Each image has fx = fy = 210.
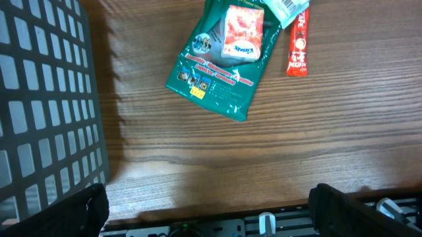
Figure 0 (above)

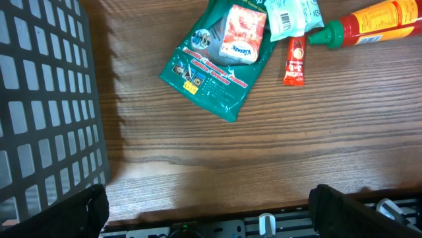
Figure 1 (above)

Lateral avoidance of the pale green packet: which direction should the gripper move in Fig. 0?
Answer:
left
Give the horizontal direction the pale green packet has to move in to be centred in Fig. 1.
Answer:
left
